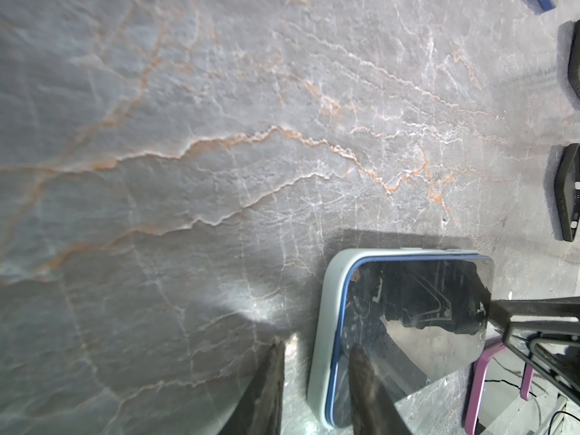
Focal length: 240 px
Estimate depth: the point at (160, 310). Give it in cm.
7.8
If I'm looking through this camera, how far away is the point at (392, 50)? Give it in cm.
11.5
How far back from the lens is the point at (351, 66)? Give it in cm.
10.3
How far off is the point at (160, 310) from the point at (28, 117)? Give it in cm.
5.4
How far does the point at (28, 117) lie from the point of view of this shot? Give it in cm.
6.0
